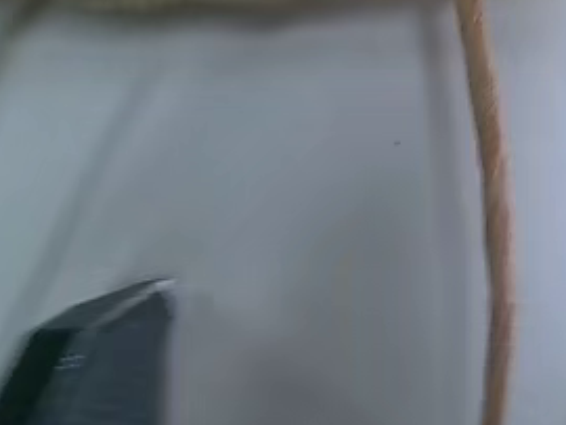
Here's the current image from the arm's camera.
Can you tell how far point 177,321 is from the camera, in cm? The estimated depth of point 177,321 from the camera is 11.1 cm.
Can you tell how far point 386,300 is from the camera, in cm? The estimated depth of point 386,300 from the camera is 11.1 cm.
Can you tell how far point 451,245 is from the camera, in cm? The estimated depth of point 451,245 from the camera is 11.4 cm.
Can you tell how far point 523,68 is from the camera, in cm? The estimated depth of point 523,68 from the camera is 12.2 cm.
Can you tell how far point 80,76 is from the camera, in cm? The estimated depth of point 80,76 from the camera is 12.5 cm.
